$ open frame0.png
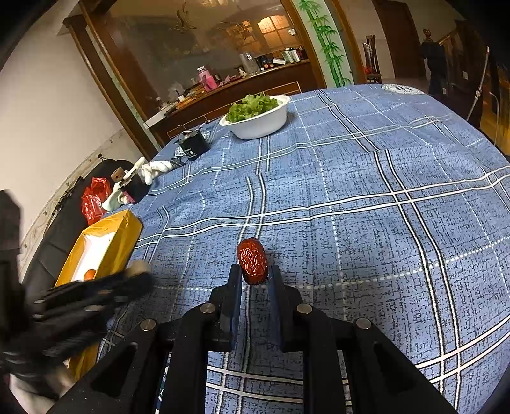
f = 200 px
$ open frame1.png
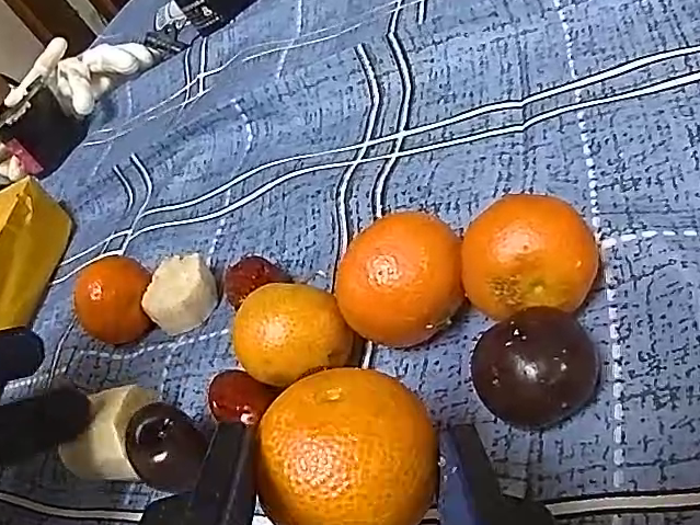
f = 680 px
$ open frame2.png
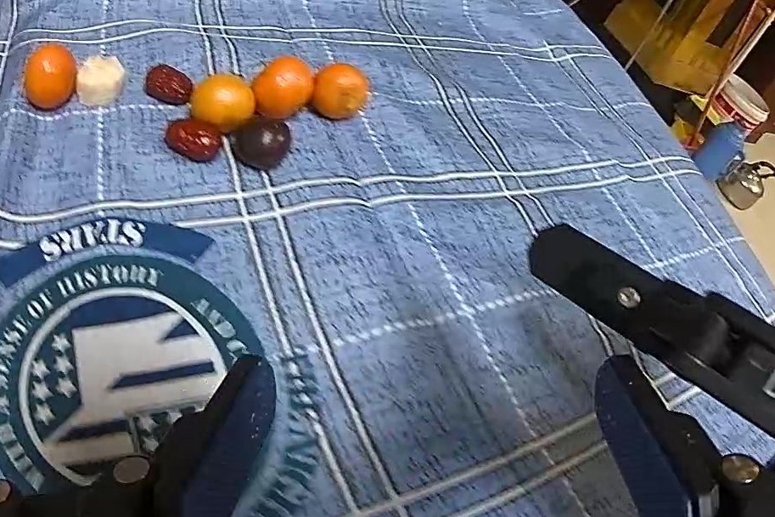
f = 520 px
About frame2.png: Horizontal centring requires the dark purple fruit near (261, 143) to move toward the right.
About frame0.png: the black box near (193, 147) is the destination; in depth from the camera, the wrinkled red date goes farther
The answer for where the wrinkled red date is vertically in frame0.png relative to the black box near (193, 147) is down.
